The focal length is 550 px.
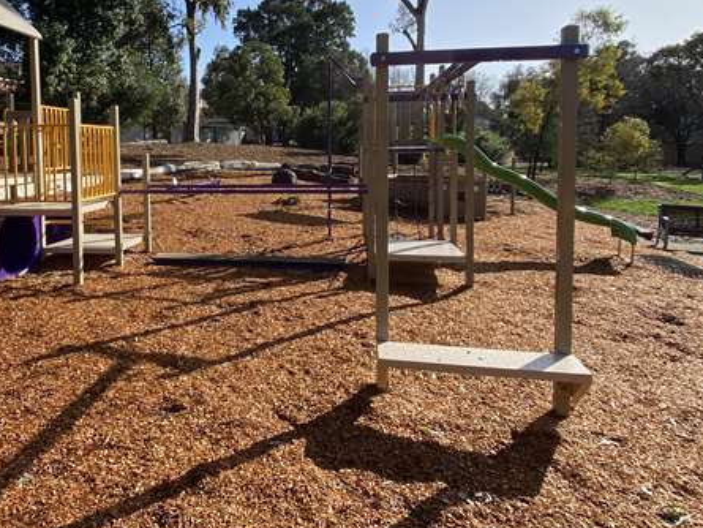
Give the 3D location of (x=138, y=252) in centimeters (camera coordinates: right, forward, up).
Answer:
(-291, 710, 16)

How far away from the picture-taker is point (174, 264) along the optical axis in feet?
21.7

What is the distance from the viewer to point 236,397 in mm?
3423

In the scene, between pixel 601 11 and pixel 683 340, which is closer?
pixel 683 340

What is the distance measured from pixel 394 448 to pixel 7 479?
6.16 ft

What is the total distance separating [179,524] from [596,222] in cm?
771

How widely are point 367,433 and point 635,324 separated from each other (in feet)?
11.3

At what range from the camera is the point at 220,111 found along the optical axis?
44997 mm

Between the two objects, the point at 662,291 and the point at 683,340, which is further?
the point at 662,291

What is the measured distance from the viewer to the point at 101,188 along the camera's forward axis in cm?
627

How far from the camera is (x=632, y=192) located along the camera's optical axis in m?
20.5

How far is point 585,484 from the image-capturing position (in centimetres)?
301

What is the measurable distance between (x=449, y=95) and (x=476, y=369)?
205 inches

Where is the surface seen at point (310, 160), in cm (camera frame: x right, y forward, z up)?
(-165, 2040, 395)

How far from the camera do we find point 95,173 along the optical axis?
622 cm

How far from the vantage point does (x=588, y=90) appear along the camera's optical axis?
2243 cm

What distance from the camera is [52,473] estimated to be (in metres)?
2.50

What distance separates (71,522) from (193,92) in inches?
844

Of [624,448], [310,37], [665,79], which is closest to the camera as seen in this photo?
[624,448]

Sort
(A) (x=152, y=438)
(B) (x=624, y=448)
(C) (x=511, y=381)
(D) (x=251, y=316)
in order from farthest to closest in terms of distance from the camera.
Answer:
1. (D) (x=251, y=316)
2. (C) (x=511, y=381)
3. (B) (x=624, y=448)
4. (A) (x=152, y=438)

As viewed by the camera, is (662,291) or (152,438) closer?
(152,438)

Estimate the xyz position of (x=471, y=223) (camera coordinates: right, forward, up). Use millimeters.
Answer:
(1212, 6240, 482)

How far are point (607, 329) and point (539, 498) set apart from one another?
296 cm
